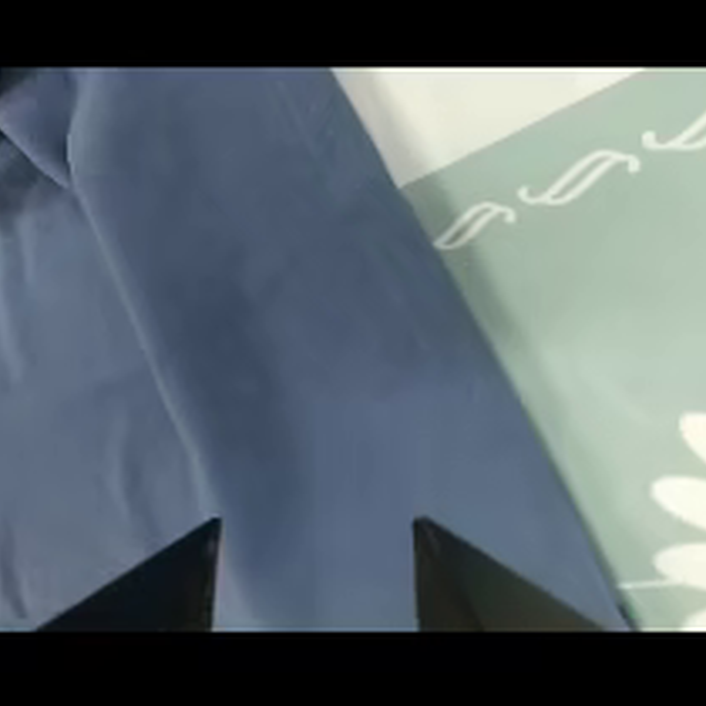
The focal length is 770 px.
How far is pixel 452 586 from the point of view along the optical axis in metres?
0.160

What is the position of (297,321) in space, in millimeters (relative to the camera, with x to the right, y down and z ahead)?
(-19, -11, 267)

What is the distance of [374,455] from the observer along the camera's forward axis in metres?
0.260

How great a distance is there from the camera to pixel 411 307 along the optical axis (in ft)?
0.815

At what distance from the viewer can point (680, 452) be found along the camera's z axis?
21.8 cm

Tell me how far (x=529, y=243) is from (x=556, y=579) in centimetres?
10.4

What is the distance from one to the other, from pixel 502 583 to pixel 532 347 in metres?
0.100

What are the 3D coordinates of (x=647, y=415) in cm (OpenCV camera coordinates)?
(8.3, 1.8, 22.2)

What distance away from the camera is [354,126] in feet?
0.816

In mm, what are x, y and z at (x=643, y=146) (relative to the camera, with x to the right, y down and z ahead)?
(75, -54, 208)

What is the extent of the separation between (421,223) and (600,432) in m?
0.084

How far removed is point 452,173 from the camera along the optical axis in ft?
0.788

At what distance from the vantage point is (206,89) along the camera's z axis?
0.266m

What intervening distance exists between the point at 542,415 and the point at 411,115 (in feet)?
0.331

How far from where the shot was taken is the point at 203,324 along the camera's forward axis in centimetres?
28.2

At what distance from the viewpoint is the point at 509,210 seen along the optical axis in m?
0.232

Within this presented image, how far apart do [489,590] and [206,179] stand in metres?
0.181

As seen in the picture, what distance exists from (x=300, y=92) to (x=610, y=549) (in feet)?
0.569
